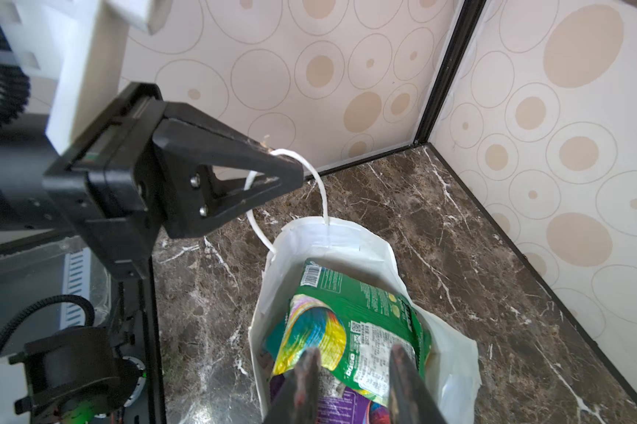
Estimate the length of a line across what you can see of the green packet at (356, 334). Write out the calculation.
True size ≈ 15.2 cm
Edge pixels: (286, 316), (428, 354)
Apparent size = √((428 - 286)² + (354 - 316)²) = 147 px
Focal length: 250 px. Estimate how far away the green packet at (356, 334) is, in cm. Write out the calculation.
Distance from the camera = focal length · true size / apparent size = 250 · 15.2 / 147 = 25.9 cm
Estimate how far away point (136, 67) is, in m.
0.353
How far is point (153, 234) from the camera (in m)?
0.132
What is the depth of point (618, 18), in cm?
34.9
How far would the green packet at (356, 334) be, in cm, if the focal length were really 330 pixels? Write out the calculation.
Distance from the camera = focal length · true size / apparent size = 330 · 15.2 / 147 = 34.1 cm
